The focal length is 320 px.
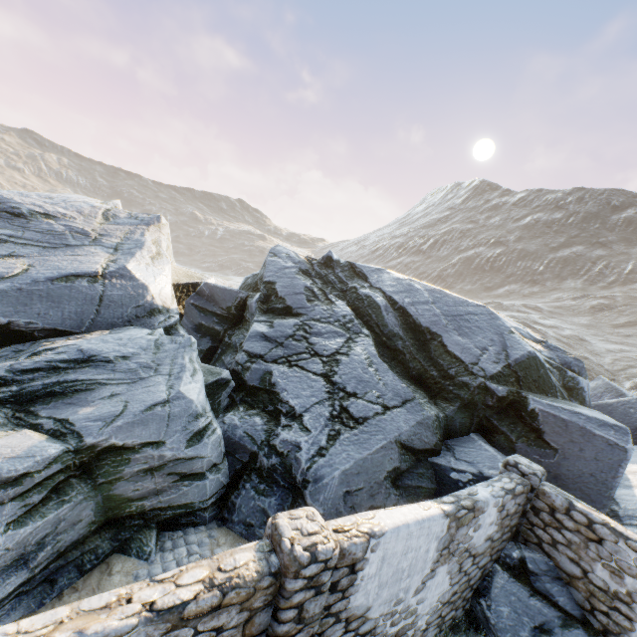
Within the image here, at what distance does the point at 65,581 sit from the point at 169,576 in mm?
4199

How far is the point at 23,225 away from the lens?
11719 millimetres

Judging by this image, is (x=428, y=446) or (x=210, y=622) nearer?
(x=210, y=622)

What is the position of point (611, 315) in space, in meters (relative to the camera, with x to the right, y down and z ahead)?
(42.19, -0.50, 45.84)

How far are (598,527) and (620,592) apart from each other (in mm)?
1035

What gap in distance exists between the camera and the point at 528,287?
6366 cm

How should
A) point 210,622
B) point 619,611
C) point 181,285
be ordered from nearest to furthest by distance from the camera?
1. point 210,622
2. point 619,611
3. point 181,285

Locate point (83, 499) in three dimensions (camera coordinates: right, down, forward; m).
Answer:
(-4.19, 3.21, 5.66)

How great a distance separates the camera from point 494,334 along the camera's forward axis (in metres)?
11.4

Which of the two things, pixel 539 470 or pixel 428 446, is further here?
pixel 428 446

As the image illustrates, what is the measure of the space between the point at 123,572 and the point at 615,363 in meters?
40.2

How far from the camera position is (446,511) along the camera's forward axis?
208 inches

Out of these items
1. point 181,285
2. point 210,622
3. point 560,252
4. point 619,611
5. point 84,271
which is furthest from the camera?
point 560,252

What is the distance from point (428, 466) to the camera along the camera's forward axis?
872 centimetres

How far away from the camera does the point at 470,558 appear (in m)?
6.11

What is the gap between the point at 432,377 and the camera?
10.4 meters

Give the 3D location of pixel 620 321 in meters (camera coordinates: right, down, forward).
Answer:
(41.46, 0.48, 43.72)

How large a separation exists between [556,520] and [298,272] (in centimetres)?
1123

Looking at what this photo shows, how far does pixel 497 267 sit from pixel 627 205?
31.5 metres

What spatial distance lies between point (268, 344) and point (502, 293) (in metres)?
66.8

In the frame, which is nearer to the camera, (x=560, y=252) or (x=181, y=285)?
(x=181, y=285)

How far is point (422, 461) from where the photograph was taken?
8680 millimetres

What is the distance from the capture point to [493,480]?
668 centimetres
